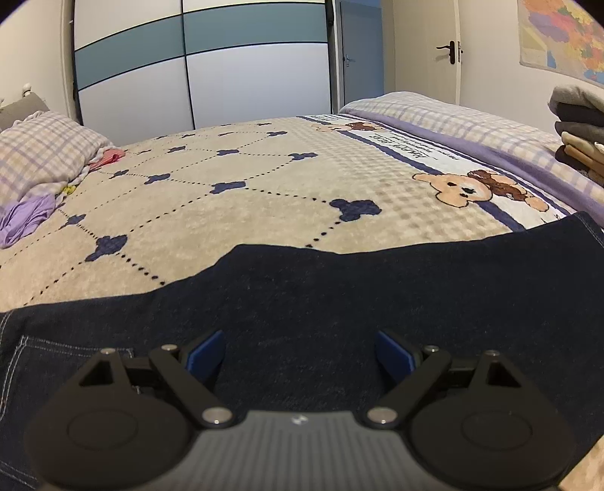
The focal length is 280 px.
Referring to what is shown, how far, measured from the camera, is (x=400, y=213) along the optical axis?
307mm

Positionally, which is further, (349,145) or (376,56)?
(376,56)

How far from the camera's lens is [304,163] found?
0.490 meters

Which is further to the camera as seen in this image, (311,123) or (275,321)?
(311,123)

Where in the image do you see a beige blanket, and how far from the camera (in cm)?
(234, 212), 32.8 cm

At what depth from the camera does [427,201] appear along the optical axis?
33.1 centimetres

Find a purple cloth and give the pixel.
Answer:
(26, 219)

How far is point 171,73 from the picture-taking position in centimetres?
121.6

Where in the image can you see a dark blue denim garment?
(340, 302)

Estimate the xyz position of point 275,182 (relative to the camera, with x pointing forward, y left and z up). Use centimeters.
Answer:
(40.8, 3.6, 12.4)

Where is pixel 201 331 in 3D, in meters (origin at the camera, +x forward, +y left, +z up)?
(0.149, 0.056, -0.036)

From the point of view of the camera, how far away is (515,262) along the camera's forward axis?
0.655 feet

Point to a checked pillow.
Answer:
(42, 151)

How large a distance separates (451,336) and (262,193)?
0.303 m

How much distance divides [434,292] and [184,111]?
1.690 metres

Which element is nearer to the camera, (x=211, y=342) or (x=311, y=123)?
(x=211, y=342)

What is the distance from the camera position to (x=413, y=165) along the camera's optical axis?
1.513 feet

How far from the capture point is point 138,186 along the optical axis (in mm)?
480

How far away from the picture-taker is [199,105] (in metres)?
1.370

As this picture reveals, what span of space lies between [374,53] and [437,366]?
12.718ft

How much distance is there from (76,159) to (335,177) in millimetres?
796
